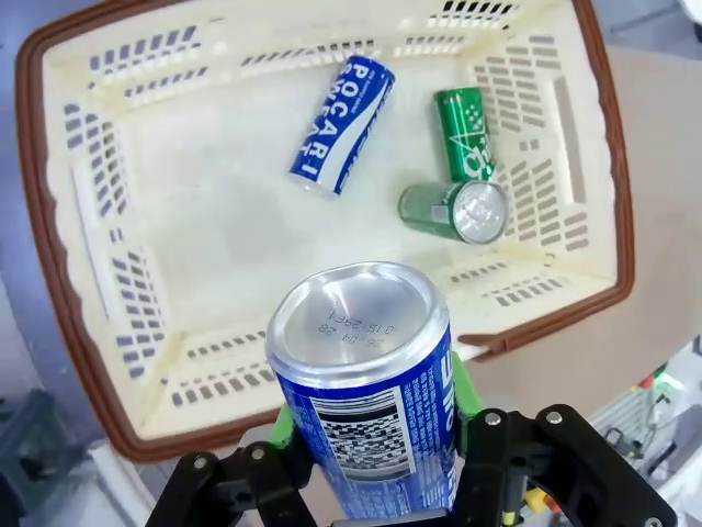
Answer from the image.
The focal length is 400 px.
Prompt: Could you work out the distance between the spot at (214, 482) and the blue can located at (365, 382), in centimetres? Tell me briefly.
Response: Just about 5.0 cm.

Prompt: If I drew a straight line from the spot at (641, 91) to the spot at (613, 181), how long would it be, in centimetres? Answer in a sentence.
Response: It's about 42.6 cm.

Prompt: What's the camera depth reading for the spot at (181, 99), in centimetres? Tell me briefly.
Response: Roughly 33.9 cm from the viewpoint.

Prompt: Who's farther from the camera here, the blue can located at (365, 382) or the spot at (641, 91)? Answer in a sentence.
Response: The spot at (641, 91) is the more distant one.

